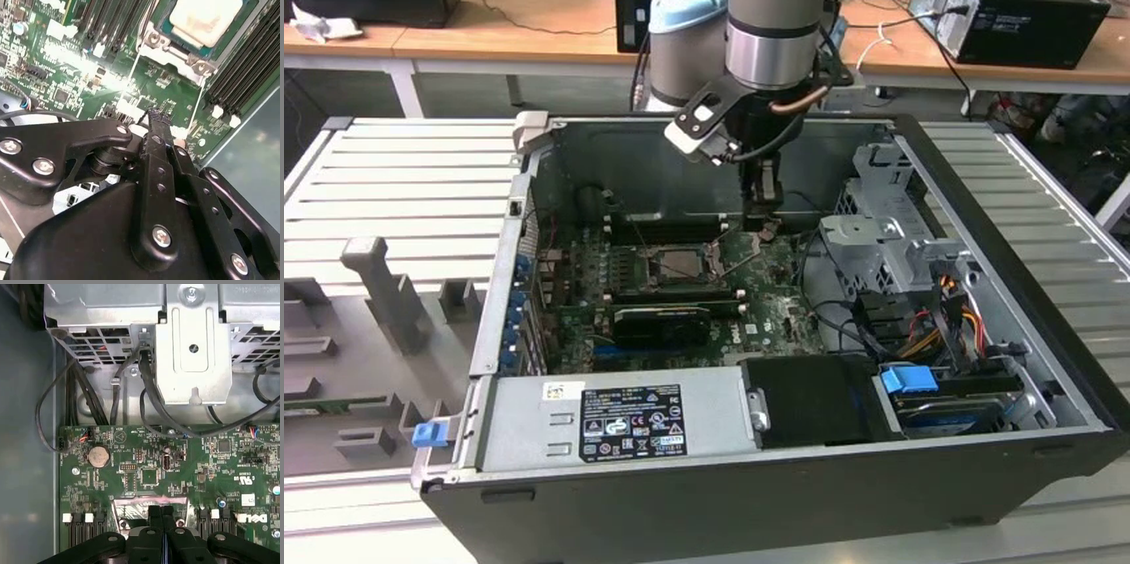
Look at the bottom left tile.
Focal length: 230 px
(1) How do the drive cage seen at (193, 342) and the motherboard seen at (195, 470) compare, which is closer to the camera?
Solution: the drive cage
(2) How do the surface at (163, 371) and the surface at (33, 533) compare, which is closer to the camera?
Solution: the surface at (163, 371)
(3) How do the surface at (138, 374) and the surface at (171, 378) compare, which is closer to the camera?
Solution: the surface at (171, 378)
(4) How do the surface at (204, 409) and the surface at (10, 337) compare, which is closer to the camera?
Solution: the surface at (10, 337)
(5) Find the distance between the surface at (275, 499) and the camera.
Solution: approx. 21.6 cm
